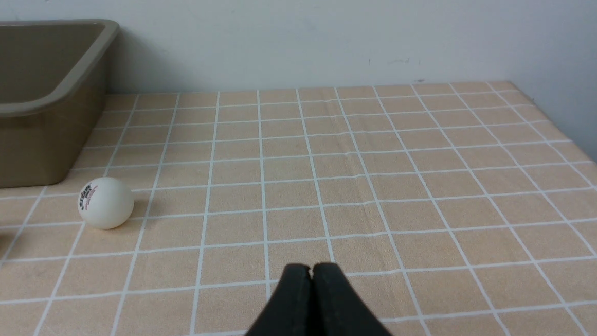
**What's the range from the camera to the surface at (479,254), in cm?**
The surface at (479,254) appears at a camera distance of 34.0 centimeters.

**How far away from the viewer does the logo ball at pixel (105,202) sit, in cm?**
From the lens, the logo ball at pixel (105,202) is about 34.7 centimeters away.

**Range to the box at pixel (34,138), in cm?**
The distance between the lens and the box at pixel (34,138) is 37.4 centimeters.

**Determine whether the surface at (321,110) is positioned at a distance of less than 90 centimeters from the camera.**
yes

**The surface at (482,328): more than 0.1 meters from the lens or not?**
yes

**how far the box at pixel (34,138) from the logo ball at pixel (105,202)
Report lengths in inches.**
The estimated distance from the logo ball at pixel (105,202) to the box at pixel (34,138) is 3.4 inches.

